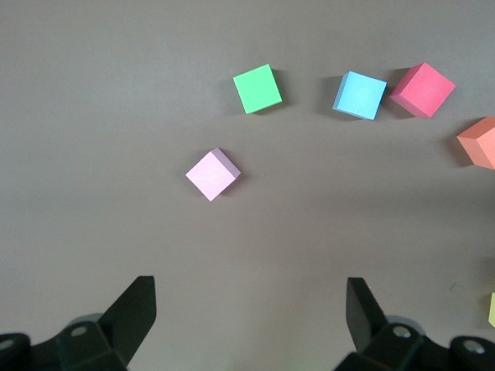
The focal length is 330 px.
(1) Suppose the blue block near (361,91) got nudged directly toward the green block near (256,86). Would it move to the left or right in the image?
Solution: Left
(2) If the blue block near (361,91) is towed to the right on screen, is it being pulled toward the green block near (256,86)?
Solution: No
